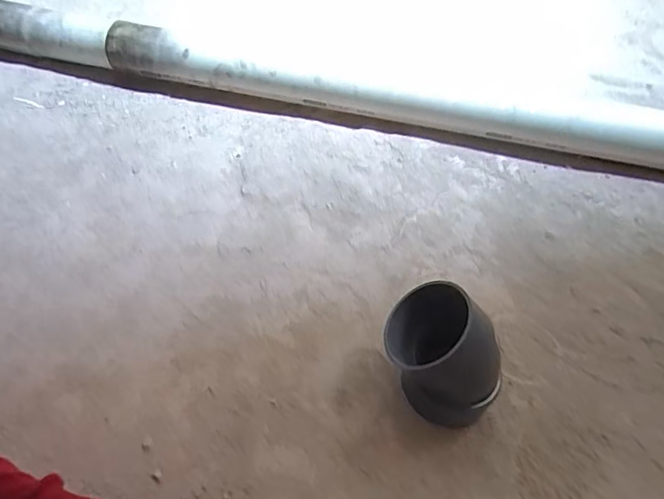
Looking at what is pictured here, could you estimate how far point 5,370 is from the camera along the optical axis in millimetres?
526

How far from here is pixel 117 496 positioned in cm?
45.9

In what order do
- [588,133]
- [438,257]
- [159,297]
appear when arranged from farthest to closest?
1. [588,133]
2. [438,257]
3. [159,297]

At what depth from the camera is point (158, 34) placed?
0.822 metres

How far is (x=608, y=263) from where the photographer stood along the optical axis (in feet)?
2.291

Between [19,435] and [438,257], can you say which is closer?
[19,435]

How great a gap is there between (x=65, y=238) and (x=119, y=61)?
397 millimetres

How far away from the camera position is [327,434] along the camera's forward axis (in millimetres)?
519

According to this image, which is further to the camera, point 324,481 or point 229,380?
point 229,380

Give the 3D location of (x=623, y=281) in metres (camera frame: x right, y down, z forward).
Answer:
(0.385, 0.040, 0.683)

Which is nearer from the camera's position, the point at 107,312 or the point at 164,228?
the point at 107,312

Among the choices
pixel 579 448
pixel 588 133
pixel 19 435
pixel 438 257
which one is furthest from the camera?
pixel 588 133

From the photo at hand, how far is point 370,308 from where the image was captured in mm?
616

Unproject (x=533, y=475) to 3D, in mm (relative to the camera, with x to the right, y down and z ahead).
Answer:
(199, 225, 518)

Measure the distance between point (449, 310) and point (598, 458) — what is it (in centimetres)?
21.9

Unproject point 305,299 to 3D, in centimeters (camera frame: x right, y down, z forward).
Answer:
(-3.5, 6.2, 61.6)

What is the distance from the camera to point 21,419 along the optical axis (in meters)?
0.495

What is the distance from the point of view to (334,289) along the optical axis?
63.3 cm

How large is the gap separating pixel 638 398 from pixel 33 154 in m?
0.916

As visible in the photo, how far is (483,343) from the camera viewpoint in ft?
1.596

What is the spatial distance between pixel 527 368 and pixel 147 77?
2.612 ft

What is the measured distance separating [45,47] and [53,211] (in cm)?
41.9

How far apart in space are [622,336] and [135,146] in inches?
29.95
